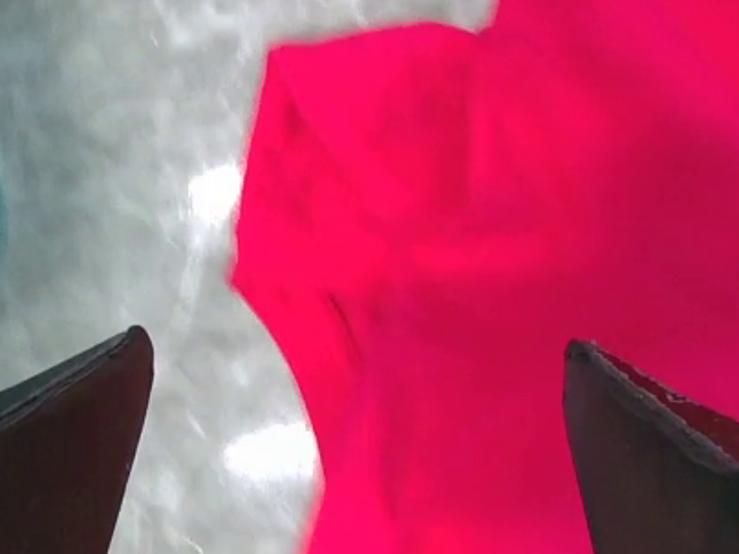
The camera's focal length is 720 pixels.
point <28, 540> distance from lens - 3.9in
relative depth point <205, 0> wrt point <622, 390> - 6.2in
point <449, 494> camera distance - 10.4in
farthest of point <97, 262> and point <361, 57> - point <97, 262>
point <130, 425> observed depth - 5.5in
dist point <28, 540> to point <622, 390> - 3.6in
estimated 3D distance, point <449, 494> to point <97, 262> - 6.5in
